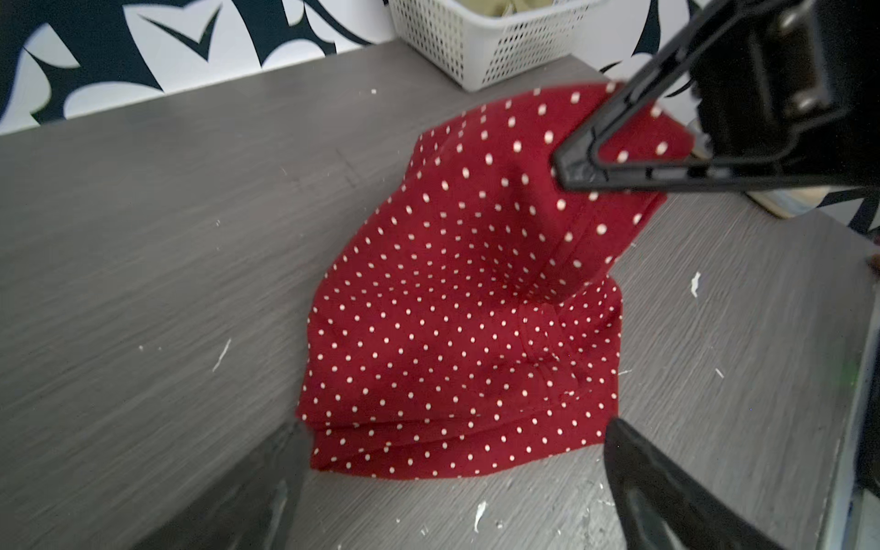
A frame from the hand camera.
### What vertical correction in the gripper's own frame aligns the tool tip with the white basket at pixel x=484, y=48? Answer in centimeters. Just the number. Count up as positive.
14.1

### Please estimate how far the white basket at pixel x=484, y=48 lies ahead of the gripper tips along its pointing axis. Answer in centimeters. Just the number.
40.4

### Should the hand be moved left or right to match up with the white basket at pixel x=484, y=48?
right

